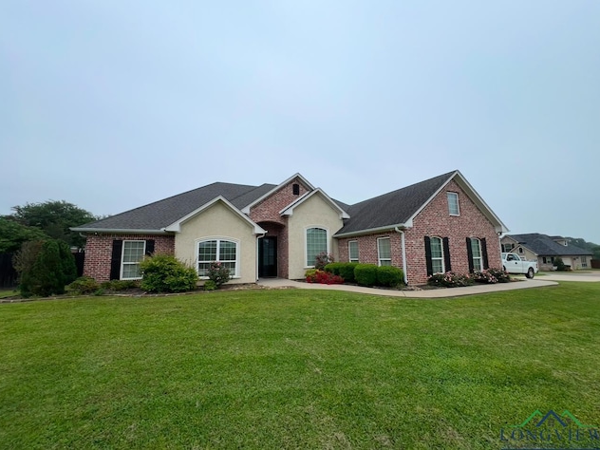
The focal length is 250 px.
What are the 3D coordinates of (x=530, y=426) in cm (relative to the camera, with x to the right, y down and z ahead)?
(250, 219, 276)

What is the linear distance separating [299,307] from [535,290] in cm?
1070

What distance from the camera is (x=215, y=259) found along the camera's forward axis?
1229 cm

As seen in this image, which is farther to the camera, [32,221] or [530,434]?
[32,221]

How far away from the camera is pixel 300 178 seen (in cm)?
1697

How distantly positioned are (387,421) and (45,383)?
450cm

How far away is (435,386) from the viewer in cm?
347

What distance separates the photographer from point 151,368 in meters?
3.85

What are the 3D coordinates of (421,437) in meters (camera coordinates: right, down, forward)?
(1.22, 2.12, 2.54)

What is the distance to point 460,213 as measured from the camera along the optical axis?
1430cm

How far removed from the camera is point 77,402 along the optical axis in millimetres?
3067

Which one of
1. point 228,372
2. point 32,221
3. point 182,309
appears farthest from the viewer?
point 32,221

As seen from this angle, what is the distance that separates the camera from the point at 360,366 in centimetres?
398

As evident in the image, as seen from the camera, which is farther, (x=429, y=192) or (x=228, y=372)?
(x=429, y=192)

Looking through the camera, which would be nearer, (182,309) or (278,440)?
(278,440)

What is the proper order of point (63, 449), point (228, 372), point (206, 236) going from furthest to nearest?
1. point (206, 236)
2. point (228, 372)
3. point (63, 449)

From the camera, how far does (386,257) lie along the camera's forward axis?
13193 mm

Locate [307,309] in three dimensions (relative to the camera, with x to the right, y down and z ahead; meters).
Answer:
(0.20, 2.39, 7.13)

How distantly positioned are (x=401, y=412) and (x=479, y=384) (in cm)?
154

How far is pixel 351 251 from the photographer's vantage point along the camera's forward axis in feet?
50.7

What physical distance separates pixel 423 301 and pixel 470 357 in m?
4.34

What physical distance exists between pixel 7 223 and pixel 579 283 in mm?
43441

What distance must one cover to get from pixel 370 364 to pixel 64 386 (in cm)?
434
